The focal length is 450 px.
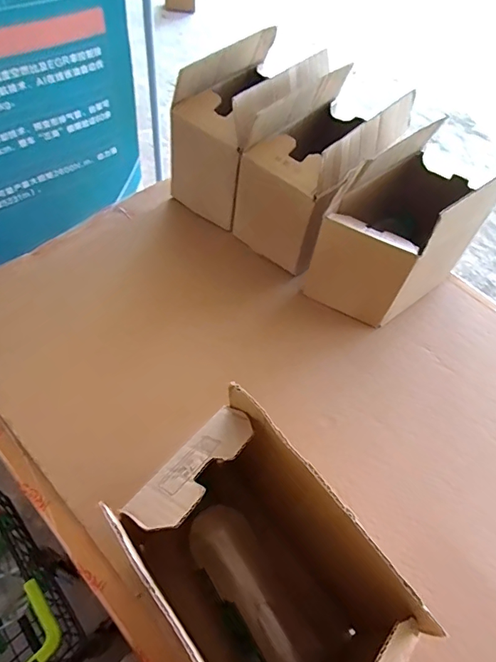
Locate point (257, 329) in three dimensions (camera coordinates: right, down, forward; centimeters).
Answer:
(1.5, -0.2, 67.2)

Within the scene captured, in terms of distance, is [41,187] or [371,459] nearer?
[371,459]

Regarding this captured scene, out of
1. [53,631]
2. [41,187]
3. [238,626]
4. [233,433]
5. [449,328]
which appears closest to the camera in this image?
[233,433]

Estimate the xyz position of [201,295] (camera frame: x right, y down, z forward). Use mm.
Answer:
(-72, -54, 684)

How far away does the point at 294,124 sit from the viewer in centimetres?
69.1

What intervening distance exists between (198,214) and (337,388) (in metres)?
0.373

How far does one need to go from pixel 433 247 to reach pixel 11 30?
0.724 m

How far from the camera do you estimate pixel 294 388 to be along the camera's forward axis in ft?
2.054

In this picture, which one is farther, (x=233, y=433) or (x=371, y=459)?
(x=371, y=459)

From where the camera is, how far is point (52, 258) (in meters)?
0.683

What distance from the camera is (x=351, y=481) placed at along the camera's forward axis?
0.553m

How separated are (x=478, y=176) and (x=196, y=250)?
198.4 centimetres

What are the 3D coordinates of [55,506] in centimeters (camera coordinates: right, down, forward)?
(-21.8, 19.8, 50.3)

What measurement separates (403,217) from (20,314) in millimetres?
587

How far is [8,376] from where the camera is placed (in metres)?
0.578

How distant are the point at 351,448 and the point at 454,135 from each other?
2299 millimetres

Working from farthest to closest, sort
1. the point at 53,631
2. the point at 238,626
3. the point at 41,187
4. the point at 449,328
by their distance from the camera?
the point at 41,187
the point at 449,328
the point at 53,631
the point at 238,626

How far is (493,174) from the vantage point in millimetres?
2140

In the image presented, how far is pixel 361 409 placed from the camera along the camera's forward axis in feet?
2.001

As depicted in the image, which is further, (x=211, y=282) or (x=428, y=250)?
(x=211, y=282)

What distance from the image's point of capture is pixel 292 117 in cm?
67.0

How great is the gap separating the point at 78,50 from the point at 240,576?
86.5 cm

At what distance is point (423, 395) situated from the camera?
0.622 metres
